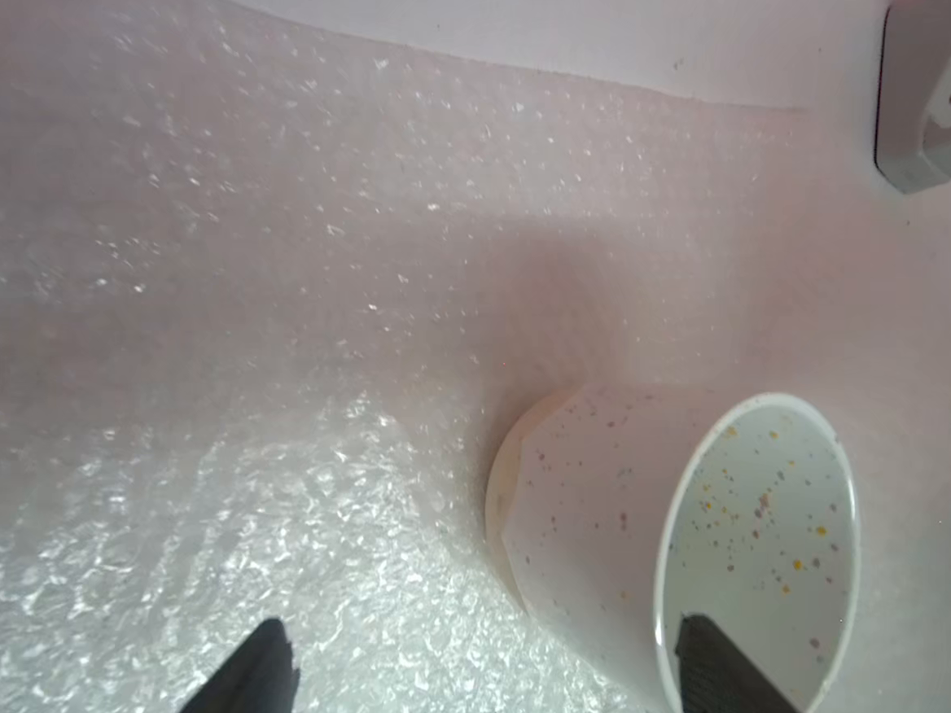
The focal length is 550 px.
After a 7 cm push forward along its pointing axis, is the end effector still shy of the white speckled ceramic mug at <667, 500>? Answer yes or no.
no

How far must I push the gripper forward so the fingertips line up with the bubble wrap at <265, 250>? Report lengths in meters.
0.102 m

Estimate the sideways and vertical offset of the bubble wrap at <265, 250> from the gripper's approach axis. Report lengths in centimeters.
left: 6.7 cm, up: 3.5 cm

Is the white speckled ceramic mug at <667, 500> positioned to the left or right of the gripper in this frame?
right

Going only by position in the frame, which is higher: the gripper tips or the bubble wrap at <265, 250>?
the bubble wrap at <265, 250>

